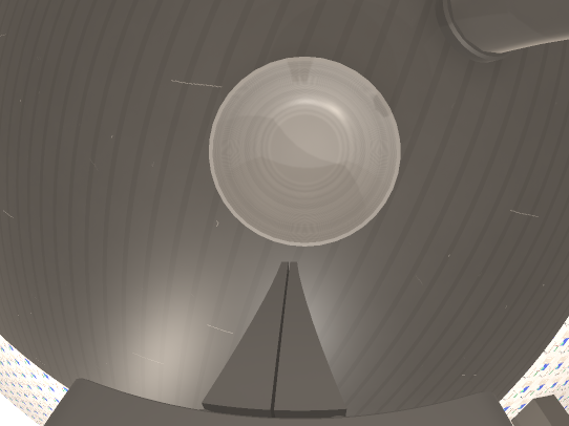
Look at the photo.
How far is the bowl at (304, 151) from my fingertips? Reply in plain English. About 4.4 inches from the bowl.
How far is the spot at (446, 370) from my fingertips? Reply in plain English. About 13.3 inches from the spot at (446, 370).
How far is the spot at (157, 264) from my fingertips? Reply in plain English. About 7.6 inches from the spot at (157, 264).
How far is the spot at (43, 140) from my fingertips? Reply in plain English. About 13.0 inches from the spot at (43, 140).
